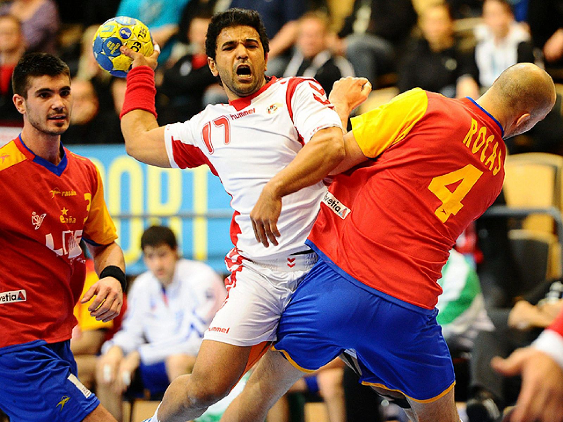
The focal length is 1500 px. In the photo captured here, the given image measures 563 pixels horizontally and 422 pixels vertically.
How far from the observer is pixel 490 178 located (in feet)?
23.8

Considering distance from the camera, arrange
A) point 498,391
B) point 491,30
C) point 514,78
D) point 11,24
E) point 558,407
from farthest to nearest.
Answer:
point 11,24 > point 491,30 > point 498,391 > point 514,78 > point 558,407

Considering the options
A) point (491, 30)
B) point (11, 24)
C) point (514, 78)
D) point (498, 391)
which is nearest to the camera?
point (514, 78)

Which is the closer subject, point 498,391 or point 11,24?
point 498,391

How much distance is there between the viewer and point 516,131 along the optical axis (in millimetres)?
7559

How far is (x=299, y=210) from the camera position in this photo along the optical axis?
7703 mm

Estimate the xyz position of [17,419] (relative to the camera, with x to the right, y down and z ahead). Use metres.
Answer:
(-1.41, 1.11, 7.98)

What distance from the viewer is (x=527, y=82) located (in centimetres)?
712

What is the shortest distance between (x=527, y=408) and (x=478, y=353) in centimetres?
749

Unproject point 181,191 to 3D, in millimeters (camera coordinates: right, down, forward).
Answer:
(-1061, -203, 15805)

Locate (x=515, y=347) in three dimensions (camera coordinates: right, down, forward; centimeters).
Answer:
(183, 107, 1170)

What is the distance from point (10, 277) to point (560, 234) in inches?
249

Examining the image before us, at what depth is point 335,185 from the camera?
24.6 feet

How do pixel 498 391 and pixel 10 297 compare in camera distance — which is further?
pixel 498 391

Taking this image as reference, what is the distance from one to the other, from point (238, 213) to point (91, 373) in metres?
5.68

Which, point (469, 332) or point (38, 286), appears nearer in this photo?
point (38, 286)

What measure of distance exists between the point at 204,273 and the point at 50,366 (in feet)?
17.4

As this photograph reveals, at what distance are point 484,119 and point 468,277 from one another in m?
4.86

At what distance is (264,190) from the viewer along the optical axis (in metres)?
6.81

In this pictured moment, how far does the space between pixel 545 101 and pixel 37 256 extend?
2813mm

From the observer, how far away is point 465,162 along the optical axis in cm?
706

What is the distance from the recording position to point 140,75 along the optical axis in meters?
8.59

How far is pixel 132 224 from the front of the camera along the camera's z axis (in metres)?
16.0
